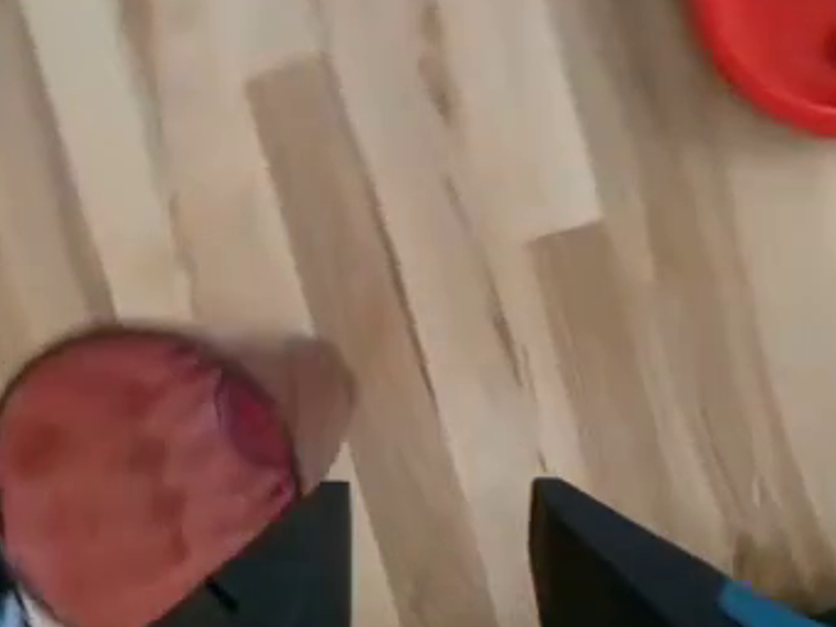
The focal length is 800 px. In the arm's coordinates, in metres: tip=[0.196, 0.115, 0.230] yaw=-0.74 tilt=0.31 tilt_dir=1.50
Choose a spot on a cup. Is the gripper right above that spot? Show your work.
Cup: at (138, 485)
Spot straight below the gripper: (510, 354)
Error right in the picture ≈ -0.095 m
Error up in the picture ≈ -0.025 m
Picture right, in the arm's axes = (cos(yaw), sin(yaw)) = (cos(-0.74), sin(-0.74)) = (0.738, -0.674)
Picture up, in the arm's axes = (-sin(yaw), cos(yaw)) = (0.674, 0.738)
Move = error right * picture right + error up * picture up = -0.095 * (0.738, -0.674) + (-0.025) * (0.674, 0.738) = (-0.087, 0.046) m
Target = tip + move = (0.196, 0.115) + (-0.087, 0.046) = (0.109, 0.161) m
Length of the move = sqrt((-0.087)^2 + 0.046^2) = 0.098 m
Lined up (within 0.02 m)? 0.098 >= 0.02, so no
